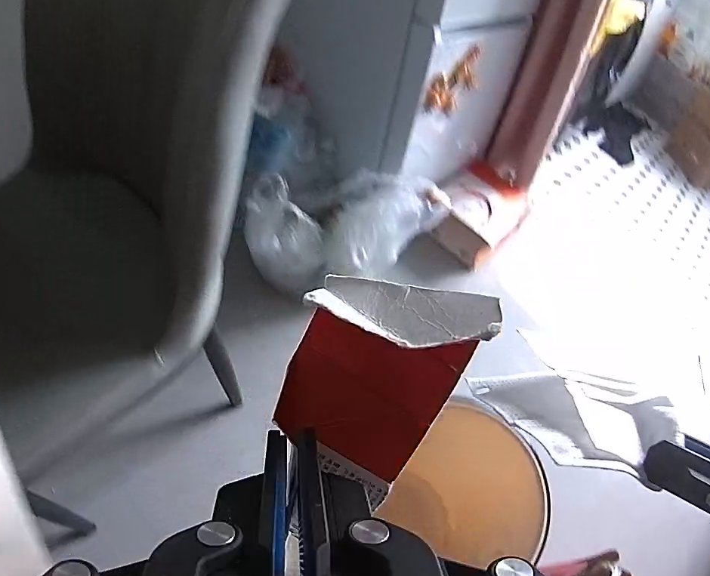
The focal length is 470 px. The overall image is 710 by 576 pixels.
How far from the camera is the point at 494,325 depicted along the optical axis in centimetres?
10.9

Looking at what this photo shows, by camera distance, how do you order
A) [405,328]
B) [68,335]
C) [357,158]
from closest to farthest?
[405,328] < [68,335] < [357,158]

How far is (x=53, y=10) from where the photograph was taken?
413 millimetres

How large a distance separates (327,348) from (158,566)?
73 millimetres

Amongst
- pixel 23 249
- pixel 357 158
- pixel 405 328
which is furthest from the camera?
pixel 357 158

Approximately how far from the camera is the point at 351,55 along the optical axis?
871 mm

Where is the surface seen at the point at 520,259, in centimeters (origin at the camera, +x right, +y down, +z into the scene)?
(45.9, -8.4, 122.5)

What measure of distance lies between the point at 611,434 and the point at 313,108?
1.011 meters

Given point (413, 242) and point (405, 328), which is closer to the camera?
point (405, 328)

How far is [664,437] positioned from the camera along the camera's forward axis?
6.45 inches

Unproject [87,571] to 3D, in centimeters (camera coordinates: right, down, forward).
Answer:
(-4.3, 4.7, 5.7)

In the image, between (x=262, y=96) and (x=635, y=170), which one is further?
(x=635, y=170)

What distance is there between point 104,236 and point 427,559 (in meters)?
0.549

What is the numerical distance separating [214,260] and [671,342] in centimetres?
136.8

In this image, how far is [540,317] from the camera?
1.119 m

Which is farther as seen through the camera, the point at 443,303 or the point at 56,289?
the point at 56,289

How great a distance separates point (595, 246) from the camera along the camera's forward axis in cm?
133.7

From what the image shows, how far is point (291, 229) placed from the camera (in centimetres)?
89.9

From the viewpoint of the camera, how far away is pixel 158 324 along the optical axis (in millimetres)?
448

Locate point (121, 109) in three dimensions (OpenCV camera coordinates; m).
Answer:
(-0.274, -0.225, 0.483)

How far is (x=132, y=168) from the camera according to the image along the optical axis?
528 mm

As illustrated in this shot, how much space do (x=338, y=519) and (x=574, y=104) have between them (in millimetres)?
1736

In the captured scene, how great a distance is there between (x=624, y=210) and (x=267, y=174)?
1331 mm
